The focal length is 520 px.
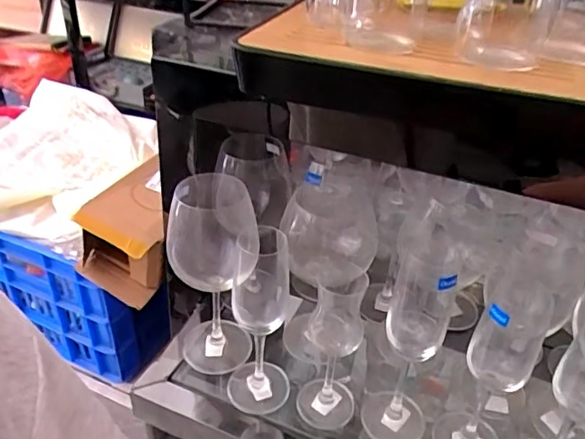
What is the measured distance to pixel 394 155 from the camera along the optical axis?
398 millimetres

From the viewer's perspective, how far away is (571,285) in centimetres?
63.6

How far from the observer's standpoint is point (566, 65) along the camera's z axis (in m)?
0.379

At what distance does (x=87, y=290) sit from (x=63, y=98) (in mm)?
451

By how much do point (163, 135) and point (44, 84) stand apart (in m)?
0.614

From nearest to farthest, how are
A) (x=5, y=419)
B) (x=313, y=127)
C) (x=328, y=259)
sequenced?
(x=5, y=419)
(x=313, y=127)
(x=328, y=259)

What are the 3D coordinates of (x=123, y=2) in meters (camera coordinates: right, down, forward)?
(-0.762, -0.974, 2.348)

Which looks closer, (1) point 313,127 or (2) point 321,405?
(1) point 313,127

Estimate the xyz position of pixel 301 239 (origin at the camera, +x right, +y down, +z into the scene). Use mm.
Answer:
(12, 25, 661)

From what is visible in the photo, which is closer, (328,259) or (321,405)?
(321,405)

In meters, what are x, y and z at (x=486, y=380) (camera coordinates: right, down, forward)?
(0.181, 0.151, 0.489)

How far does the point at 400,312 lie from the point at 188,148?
0.301 m

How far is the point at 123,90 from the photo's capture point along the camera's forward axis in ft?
6.959

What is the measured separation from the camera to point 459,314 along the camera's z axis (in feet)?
2.286

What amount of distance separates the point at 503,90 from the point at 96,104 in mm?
854

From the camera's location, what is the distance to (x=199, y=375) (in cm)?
60.8

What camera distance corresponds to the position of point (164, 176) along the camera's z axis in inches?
23.76

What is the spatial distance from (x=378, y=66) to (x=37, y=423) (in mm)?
287

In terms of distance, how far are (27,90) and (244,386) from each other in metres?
2.018

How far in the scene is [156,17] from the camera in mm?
2186

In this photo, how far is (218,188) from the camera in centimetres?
54.3

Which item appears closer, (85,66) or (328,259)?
(328,259)

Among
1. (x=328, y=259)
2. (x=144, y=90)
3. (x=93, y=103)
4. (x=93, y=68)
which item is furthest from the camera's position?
(x=93, y=68)
